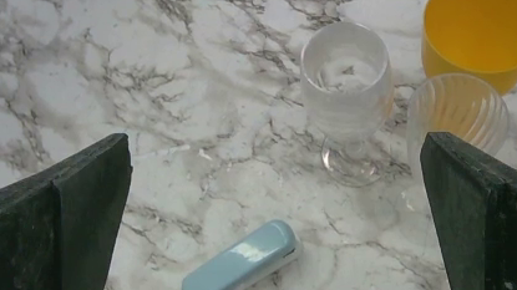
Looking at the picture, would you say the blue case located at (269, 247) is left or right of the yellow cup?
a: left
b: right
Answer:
a: left
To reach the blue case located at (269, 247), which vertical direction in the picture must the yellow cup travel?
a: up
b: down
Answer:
b: down
